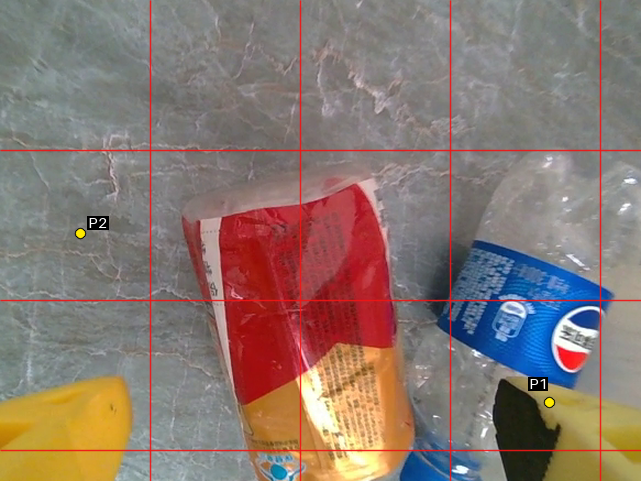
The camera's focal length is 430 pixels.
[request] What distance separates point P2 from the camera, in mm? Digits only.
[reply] 139
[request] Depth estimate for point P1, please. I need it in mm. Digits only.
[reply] 77
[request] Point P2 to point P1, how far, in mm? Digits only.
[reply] 138
